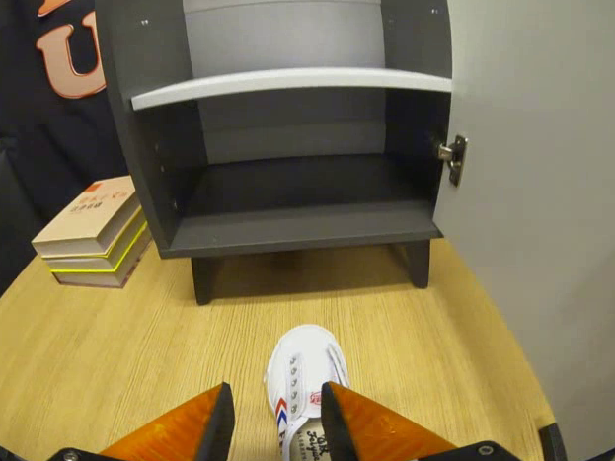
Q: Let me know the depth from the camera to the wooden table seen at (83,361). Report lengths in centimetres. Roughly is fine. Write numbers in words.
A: thirty-two centimetres
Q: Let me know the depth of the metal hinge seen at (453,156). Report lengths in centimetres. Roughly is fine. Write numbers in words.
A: thirty-one centimetres
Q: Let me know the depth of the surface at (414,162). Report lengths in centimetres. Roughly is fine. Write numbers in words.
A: forty-six centimetres
